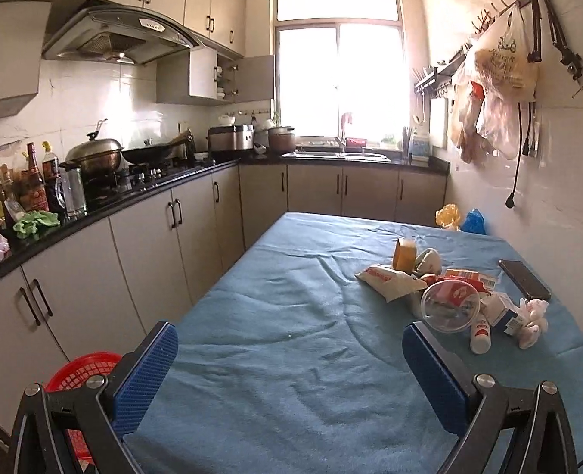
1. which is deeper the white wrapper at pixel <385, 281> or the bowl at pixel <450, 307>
The white wrapper
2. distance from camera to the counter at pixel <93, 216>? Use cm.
70.0 centimeters
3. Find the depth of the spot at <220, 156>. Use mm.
1774 millimeters
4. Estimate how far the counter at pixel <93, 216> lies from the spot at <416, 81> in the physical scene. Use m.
2.227 meters
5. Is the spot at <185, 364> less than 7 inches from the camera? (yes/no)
No
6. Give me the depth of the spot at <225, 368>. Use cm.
26.6 centimeters
